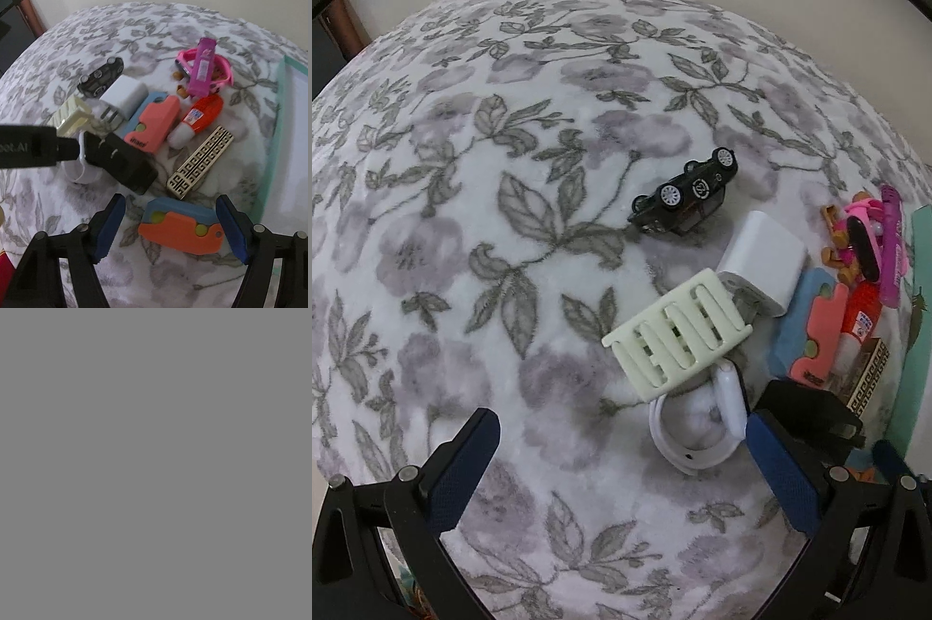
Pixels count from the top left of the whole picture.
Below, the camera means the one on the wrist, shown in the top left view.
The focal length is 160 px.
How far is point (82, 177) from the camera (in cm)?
13.7
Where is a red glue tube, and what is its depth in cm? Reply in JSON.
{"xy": [199, 118], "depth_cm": 15.2}
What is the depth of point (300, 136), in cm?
15.4
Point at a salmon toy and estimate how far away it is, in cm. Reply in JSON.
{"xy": [155, 124], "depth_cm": 15.2}
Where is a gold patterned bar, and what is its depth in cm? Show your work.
Position in the image: (201, 161)
Edges: (191, 154), (208, 170)
Span in pixels = √((208 - 191)² + (170 - 154)²) = 23 px
Actual span ≈ 2.1 cm
Depth = focal length · actual span / span in pixels = 160 · 2.1 / 23 = 14.6 cm
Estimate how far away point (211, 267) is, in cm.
12.0
